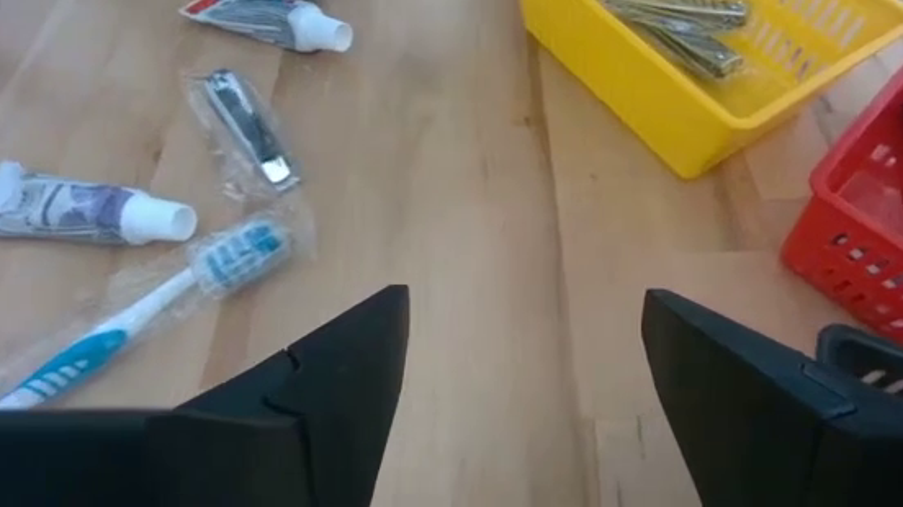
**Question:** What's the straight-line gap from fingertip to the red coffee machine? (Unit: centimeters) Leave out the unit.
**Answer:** Not in this picture.

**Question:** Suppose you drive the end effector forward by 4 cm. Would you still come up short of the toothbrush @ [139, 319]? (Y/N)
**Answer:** Y.

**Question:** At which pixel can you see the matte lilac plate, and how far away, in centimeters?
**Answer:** Not in view.

